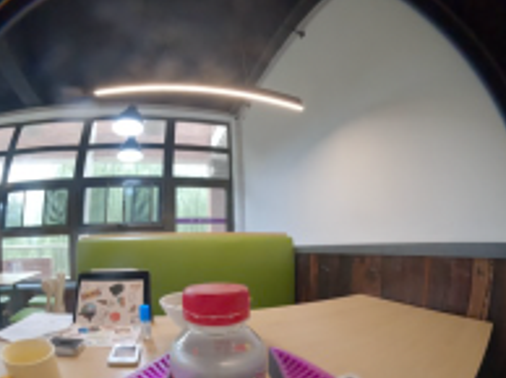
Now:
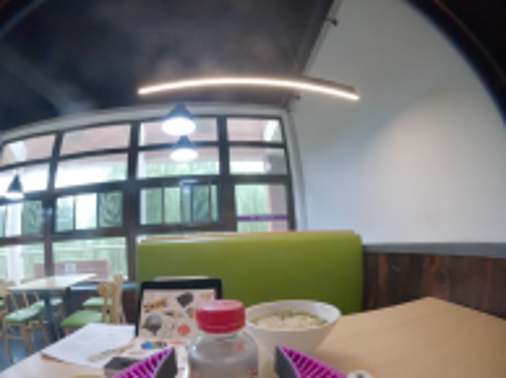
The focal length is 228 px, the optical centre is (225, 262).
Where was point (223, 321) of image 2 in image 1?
moved
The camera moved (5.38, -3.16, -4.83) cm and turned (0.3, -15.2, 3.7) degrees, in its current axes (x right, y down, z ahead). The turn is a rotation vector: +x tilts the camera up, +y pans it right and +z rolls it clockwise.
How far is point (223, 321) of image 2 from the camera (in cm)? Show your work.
Match in image 1: it moved, so can't triangulate
Depth ≈ 13.3 cm
